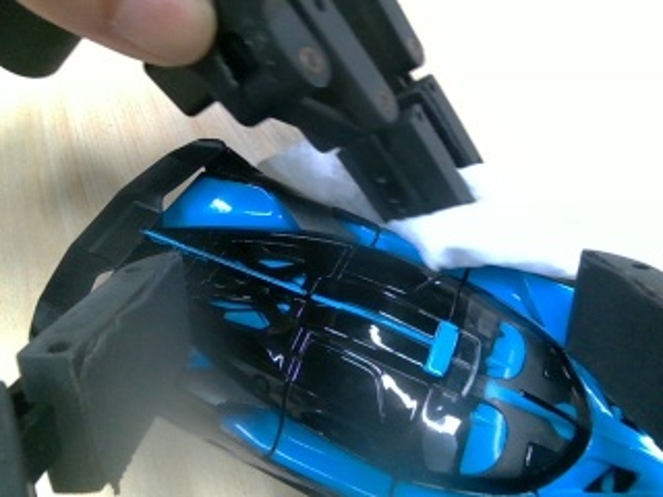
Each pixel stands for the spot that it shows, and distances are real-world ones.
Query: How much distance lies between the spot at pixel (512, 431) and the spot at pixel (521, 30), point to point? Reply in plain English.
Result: In the real scene, the spot at pixel (512, 431) and the spot at pixel (521, 30) are separated by 18.2 cm, point to point.
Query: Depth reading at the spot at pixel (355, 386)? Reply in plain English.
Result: The z-distance from the camera to the spot at pixel (355, 386) is 8.6 cm.
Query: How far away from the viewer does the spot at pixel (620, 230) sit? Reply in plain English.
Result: In this image, the depth of the spot at pixel (620, 230) is roughly 13.8 cm.
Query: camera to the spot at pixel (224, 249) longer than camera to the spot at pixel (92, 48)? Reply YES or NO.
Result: NO.
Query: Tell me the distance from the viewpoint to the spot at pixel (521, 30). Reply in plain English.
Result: The camera sees the spot at pixel (521, 30) at a depth of 19.9 cm.
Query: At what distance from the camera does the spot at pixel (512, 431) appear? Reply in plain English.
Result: The distance from the camera to the spot at pixel (512, 431) is 8.7 cm.
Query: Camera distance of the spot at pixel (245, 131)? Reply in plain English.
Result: The photo places the spot at pixel (245, 131) at a depth of 17.5 cm.
